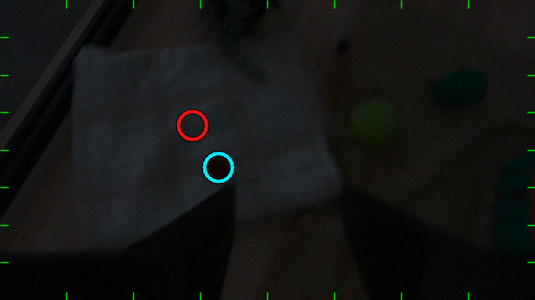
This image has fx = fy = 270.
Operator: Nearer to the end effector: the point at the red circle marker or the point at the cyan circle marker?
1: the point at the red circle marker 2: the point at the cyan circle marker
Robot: 2
